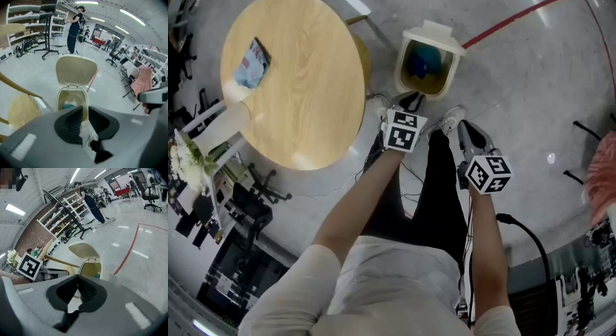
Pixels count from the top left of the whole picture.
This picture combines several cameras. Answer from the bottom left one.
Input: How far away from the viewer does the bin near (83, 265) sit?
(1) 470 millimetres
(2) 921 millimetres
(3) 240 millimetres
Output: 1
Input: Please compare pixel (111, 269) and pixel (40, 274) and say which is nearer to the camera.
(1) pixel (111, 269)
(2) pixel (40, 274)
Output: 2
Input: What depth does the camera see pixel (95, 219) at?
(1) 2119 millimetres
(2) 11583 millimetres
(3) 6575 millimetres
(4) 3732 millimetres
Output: 1
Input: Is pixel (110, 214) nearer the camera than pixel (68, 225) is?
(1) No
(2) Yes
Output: 2
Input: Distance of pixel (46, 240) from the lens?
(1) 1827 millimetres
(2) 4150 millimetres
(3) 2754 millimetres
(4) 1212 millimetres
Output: 3
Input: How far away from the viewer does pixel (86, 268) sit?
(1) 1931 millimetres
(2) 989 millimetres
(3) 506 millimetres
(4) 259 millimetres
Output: 3
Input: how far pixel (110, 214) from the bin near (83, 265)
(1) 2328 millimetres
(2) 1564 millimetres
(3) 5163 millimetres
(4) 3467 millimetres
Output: 1
